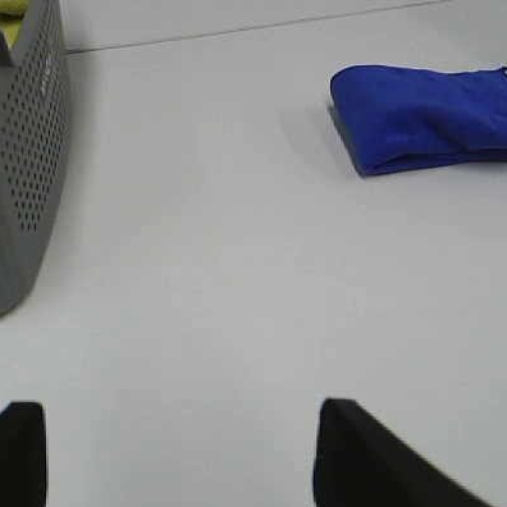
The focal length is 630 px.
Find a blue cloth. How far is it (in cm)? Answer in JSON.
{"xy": [410, 118], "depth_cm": 52.6}
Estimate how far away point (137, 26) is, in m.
0.730
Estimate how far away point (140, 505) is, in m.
0.367
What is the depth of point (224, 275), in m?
0.480
